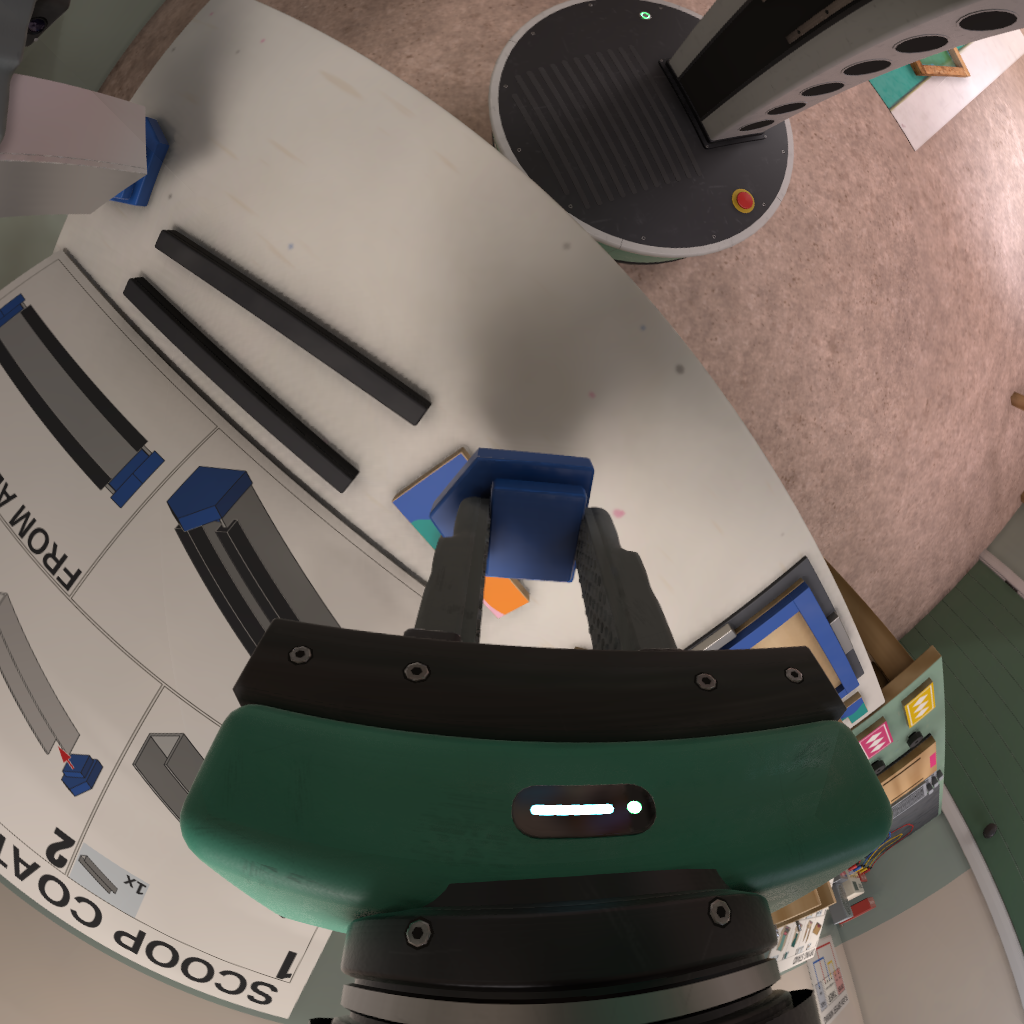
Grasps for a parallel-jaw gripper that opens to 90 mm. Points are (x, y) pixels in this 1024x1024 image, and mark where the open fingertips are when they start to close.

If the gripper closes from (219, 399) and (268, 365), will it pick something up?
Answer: Yes

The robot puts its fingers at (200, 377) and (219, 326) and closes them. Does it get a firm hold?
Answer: Yes

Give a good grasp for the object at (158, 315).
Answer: [[218, 395], [244, 349]]

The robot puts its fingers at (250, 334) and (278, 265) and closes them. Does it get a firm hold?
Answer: Yes

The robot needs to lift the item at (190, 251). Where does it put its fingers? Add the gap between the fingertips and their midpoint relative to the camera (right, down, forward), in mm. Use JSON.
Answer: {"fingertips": [[266, 339], [296, 285]], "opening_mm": 35, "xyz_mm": [-124, -107, 202]}

